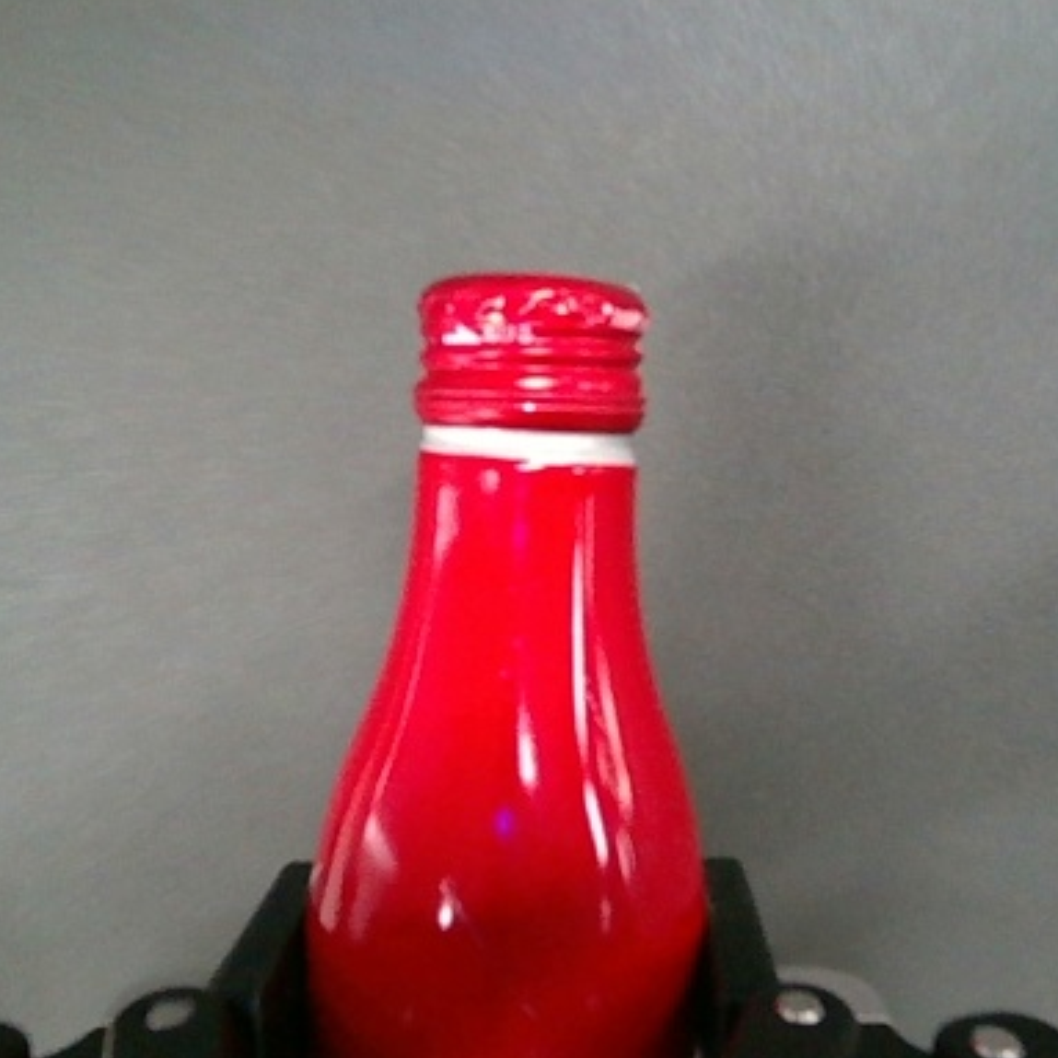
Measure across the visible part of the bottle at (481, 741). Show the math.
Real span: about 3.8 cm
Endpoints: (354, 741), (672, 741)
Span in the image = 672 - 354 = 318 px
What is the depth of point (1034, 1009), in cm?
19.9
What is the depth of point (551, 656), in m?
0.119
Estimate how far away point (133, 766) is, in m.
0.202
